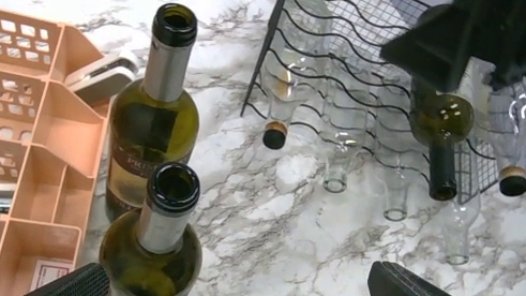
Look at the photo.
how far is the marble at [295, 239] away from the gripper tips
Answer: About 17.7 in from the marble at [295, 239].
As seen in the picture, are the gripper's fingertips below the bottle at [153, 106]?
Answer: Yes.
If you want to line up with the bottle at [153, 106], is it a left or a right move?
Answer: For the bottle at [153, 106], it's left.
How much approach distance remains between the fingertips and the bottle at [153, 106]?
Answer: Looks like 8.2 in.
